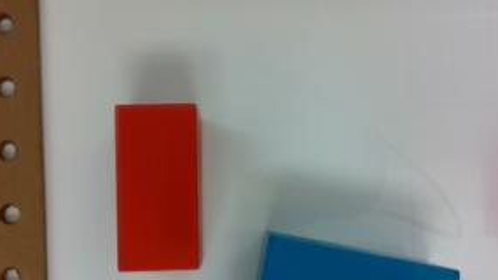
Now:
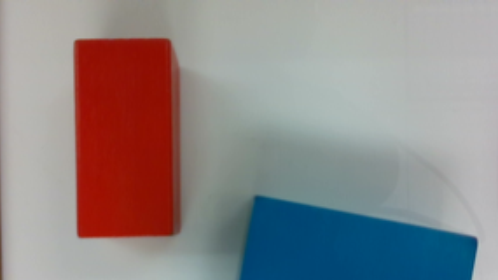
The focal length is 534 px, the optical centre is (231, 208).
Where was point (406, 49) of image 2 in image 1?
[398, 102]
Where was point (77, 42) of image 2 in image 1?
[117, 107]
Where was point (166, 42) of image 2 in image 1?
[193, 107]
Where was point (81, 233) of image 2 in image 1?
[120, 268]
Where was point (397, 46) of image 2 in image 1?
[390, 99]
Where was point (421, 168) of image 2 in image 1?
[412, 206]
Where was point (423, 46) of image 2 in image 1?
[413, 99]
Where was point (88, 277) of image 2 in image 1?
out of view
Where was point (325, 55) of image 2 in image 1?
[328, 107]
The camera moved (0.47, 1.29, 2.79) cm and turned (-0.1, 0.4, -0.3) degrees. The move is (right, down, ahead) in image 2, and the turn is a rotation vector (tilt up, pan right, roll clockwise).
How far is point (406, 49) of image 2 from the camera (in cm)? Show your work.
Match in image 1: (398, 102)
Lens distortion: small
Corrected for the turn = (398, 102) rotated by (0.1, -0.4, 0.3) degrees = (395, 102)
Parallax in y = 102 − 49 = 53 px
Pixels from centre = 102 − 208 = -106 px
Depth = (focal length × move down − pixels from centre × move ahead) ÷ parallax = (534 × 1.29 − (-106) × 2.79) ÷ 53 = (688.86 − (-295.74)) ÷ 53 = 984.6 ÷ 53 = 18.6 cm
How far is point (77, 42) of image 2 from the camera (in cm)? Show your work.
Match in image 1: (117, 107)
Lens distortion: small
Corrected for the turn = (117, 107) rotated by (0.1, -0.4, 0.3) degrees = (114, 105)
Parallax in y = 105 − 42 = 63 px
Pixels from centre = 105 − 208 = -103 px
Depth = (focal length × move down − pixels from centre × move ahead) ÷ parallax = (534 × 1.29 − (-103) × 2.79) ÷ 63 = (688.86 − (-287.37)) ÷ 63 = 976.23 ÷ 63 = 15.5 cm
